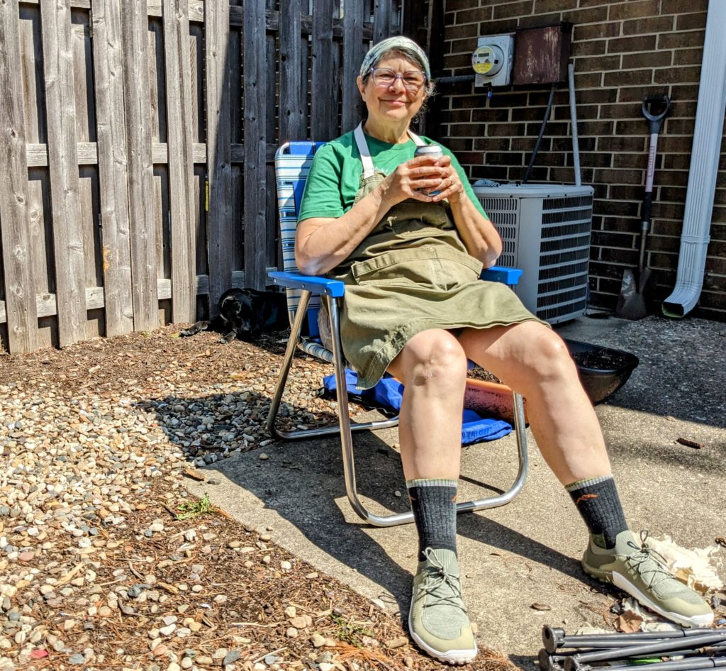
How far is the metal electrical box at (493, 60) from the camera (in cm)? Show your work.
Edge pixels: (493, 34), (493, 86)
True size ≈ 35.6 cm
Apparent size = 86 − 34 = 52 px
Focal length ≈ 800 px
Distance = focal length × true size ÷ apparent size = 800 × 35.6 ÷ 52 = 547.7 cm
